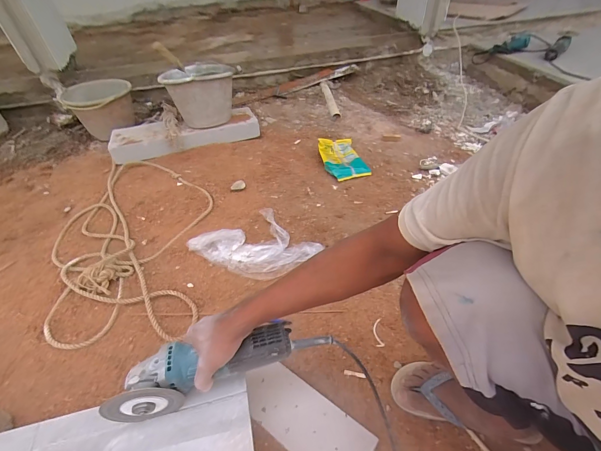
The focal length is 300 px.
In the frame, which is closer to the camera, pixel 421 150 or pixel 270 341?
pixel 270 341

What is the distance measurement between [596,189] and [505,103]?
75.24 inches

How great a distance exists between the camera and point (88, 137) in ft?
4.615

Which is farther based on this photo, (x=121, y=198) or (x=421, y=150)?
(x=421, y=150)

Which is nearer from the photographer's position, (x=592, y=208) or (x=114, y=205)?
(x=592, y=208)

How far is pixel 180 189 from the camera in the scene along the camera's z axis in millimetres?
1069

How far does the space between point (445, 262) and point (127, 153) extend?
1.308 meters

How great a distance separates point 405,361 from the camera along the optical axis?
632mm

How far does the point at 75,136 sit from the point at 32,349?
115.6 cm

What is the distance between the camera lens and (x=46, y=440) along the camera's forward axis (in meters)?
0.437

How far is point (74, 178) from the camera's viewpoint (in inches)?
48.13

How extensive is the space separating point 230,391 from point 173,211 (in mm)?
693

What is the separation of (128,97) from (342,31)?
1541 millimetres

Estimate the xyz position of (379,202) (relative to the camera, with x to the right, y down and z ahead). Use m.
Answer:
(0.276, -0.079, 1.041)

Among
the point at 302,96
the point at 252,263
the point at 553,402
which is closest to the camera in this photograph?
the point at 553,402

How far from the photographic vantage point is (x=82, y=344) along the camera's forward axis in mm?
661

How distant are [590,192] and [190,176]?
1.156 meters

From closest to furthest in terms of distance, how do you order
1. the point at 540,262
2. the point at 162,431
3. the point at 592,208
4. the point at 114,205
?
the point at 592,208, the point at 540,262, the point at 162,431, the point at 114,205

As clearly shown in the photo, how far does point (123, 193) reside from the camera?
1074 mm

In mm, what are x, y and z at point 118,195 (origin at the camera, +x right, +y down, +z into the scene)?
(-648, -108, 1065)

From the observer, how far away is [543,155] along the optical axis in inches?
7.89

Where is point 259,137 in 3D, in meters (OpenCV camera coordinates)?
(-0.187, -0.399, 1.352)

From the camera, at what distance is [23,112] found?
1.586 m
